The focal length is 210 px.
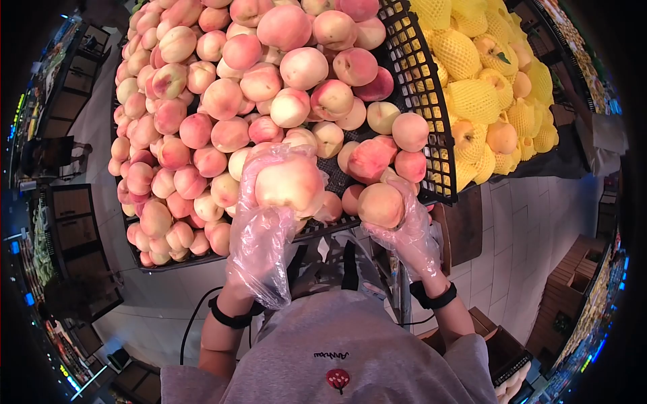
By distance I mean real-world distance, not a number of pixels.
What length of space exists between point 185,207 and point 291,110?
300mm

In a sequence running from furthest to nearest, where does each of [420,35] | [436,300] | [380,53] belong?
1. [380,53]
2. [436,300]
3. [420,35]

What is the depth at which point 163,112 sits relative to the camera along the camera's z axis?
0.27m

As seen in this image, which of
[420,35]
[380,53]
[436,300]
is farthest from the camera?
[380,53]

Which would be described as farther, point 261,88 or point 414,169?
point 414,169

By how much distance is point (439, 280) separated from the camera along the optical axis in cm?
28.7

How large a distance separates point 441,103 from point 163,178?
1.783ft

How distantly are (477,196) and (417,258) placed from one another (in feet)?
4.10

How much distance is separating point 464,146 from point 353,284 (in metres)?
0.34

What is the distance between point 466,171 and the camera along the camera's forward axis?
1.061 feet

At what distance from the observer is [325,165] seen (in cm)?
45.6

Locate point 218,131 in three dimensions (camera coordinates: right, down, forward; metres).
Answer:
(-0.171, -0.124, 0.313)

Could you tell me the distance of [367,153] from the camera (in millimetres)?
323

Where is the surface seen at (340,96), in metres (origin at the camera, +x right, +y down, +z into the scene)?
(0.033, -0.162, 0.283)

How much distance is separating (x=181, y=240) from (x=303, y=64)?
419mm

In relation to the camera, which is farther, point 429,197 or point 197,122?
point 429,197

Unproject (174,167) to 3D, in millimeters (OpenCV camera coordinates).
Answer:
(-266, -67, 313)

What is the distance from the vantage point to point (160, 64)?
257mm

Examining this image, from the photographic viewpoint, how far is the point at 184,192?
0.35m

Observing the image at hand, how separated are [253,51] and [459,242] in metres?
1.45

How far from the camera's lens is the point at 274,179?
0.599 ft

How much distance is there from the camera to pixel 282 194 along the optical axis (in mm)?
182

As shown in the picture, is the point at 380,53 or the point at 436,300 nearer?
the point at 436,300
